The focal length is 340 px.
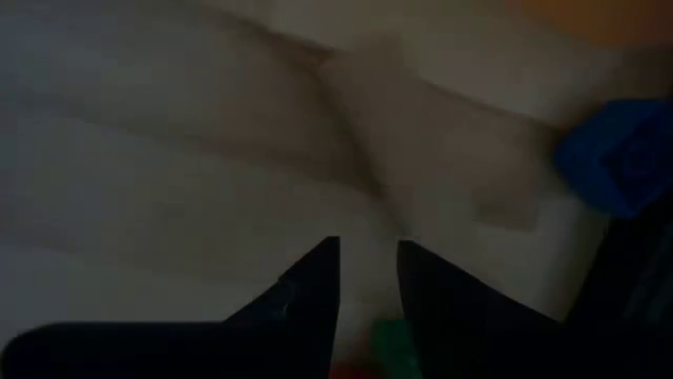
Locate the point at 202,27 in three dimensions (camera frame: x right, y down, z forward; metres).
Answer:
(-0.043, -0.051, 0.106)

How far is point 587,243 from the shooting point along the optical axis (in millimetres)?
152

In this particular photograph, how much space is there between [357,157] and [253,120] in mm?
38

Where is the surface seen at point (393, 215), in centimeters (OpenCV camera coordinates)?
(2.1, 1.0, 13.3)

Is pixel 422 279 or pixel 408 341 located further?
pixel 408 341

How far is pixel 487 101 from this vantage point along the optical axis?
127 millimetres

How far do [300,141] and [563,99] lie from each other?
103 millimetres

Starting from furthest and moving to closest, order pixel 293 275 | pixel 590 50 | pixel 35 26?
pixel 590 50 > pixel 35 26 > pixel 293 275

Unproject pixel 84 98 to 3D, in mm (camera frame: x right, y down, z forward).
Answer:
(-79, -29, 105)

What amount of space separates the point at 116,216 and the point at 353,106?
90 millimetres

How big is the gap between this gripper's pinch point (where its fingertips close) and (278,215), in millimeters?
38

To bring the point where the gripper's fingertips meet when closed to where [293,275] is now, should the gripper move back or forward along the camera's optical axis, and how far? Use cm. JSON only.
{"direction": "back", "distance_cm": 3.2}

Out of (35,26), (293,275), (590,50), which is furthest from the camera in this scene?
(590,50)

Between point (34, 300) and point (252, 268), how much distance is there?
7.5 centimetres

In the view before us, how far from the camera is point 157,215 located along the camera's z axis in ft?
0.387

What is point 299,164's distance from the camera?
0.399 feet

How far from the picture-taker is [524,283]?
0.499 ft

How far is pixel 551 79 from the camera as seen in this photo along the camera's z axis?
0.129 meters

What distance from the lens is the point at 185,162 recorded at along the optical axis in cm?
11.5

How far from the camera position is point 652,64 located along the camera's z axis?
135 mm

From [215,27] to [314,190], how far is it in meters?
0.062

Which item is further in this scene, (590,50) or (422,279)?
(590,50)

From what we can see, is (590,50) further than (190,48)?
Yes

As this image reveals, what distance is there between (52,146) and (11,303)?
58 mm

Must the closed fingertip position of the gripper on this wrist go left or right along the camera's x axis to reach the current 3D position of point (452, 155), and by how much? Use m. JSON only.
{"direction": "right", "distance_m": 0.033}

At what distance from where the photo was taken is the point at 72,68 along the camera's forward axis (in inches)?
4.03

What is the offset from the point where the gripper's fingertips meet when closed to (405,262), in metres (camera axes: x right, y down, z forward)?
(0.009, 0.003, -0.007)
